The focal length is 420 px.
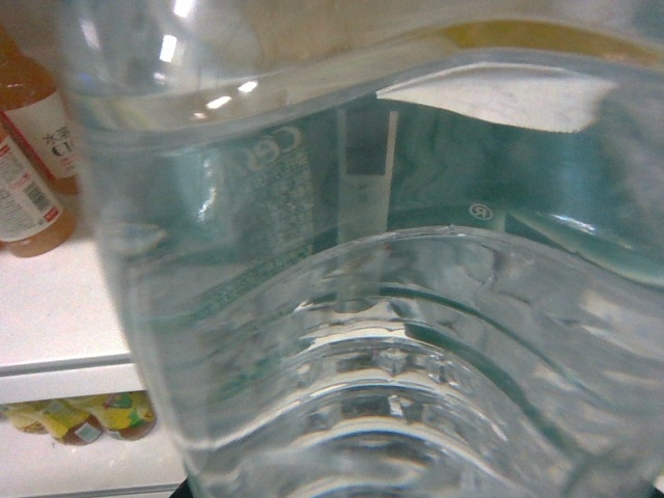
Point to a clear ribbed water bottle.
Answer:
(394, 310)

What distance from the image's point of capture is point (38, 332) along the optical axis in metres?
0.339

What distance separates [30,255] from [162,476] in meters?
0.315

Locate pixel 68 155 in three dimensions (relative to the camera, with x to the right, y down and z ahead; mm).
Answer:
(-293, -112, 444)

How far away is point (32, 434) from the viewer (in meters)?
0.578

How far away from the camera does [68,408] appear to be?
51.9 cm

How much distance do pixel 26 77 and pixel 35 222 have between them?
0.469 feet

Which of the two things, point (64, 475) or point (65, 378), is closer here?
point (65, 378)

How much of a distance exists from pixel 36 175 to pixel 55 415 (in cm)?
31.0

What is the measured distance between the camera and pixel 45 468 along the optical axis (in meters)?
0.548

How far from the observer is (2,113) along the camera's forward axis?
0.395 m

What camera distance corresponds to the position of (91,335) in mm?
328

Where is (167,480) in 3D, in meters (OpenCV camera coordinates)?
(-0.220, 0.283, 0.523)

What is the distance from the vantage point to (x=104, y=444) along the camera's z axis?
0.561 metres

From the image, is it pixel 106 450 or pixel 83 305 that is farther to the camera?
pixel 106 450

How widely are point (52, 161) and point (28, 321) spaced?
18.6 centimetres

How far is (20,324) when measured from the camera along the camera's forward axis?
34.8 cm
